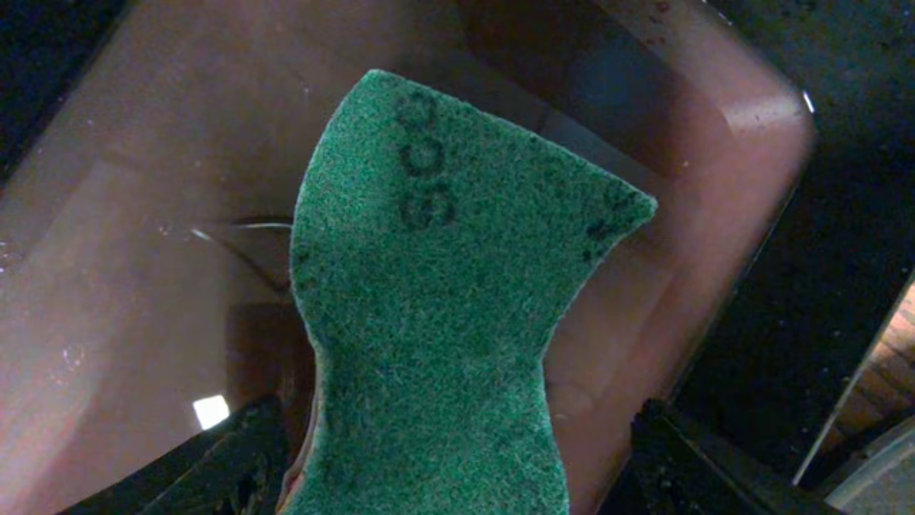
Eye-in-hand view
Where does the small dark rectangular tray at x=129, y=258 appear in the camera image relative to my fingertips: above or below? Above.
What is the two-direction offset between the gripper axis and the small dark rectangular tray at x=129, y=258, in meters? 0.077 meters to the left, then 0.025 meters up.
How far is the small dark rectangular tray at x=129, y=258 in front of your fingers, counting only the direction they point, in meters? 0.026 meters.
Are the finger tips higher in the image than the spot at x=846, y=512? Yes.
